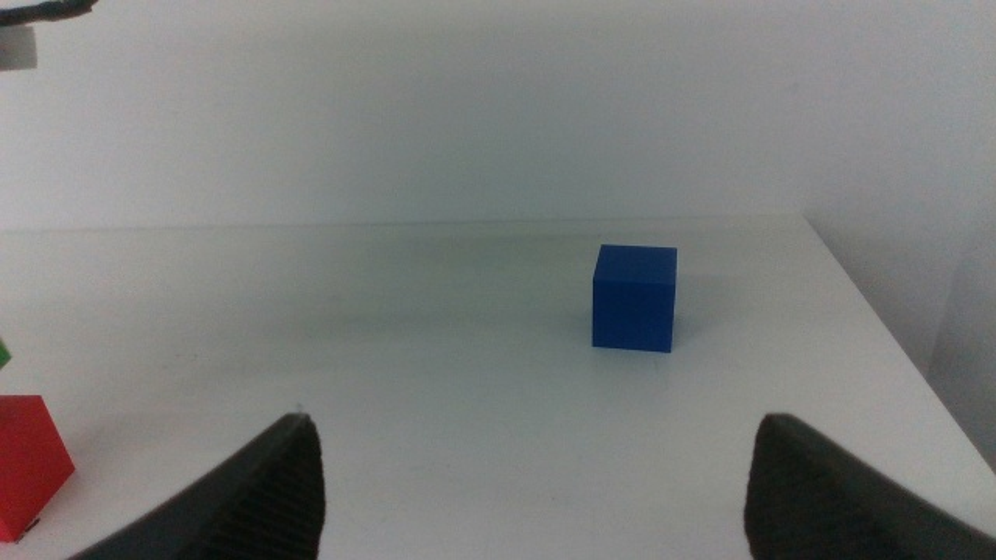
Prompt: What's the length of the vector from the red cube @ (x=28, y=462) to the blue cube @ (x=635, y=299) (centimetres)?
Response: 33.2 cm

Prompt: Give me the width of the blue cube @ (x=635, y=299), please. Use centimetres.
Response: Around 4.9 cm across.

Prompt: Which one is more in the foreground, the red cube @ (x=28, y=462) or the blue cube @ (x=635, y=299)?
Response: The closer one is the red cube.

